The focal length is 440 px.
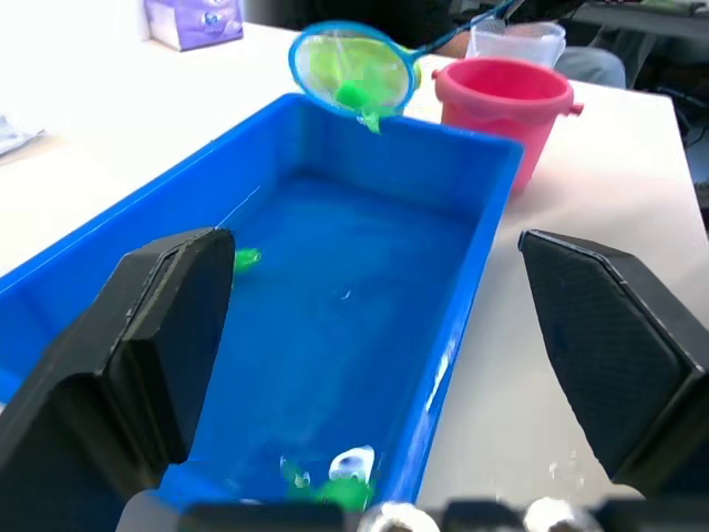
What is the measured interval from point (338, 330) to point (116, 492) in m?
0.193

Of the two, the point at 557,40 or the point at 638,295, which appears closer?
the point at 638,295

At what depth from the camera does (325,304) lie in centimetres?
26.8

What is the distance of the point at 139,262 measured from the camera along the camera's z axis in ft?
0.226

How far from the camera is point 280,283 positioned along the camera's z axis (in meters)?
0.281

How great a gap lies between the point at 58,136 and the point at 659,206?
595 mm

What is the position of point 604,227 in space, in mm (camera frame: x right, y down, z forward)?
(212, -31, 364)

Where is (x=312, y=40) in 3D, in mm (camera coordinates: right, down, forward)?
(-27, -151, 292)

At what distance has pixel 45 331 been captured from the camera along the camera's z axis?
0.699 feet

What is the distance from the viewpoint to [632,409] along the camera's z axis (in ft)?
0.209

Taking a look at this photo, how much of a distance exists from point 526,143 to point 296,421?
0.917 feet

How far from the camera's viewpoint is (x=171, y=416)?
0.064 meters

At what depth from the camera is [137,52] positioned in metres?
0.672

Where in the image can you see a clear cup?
[514, 40]

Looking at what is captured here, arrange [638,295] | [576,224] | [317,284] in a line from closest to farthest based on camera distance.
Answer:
[638,295]
[317,284]
[576,224]

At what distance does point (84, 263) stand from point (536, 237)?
0.219 metres

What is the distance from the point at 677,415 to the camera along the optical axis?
58 mm

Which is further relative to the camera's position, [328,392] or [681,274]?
[681,274]
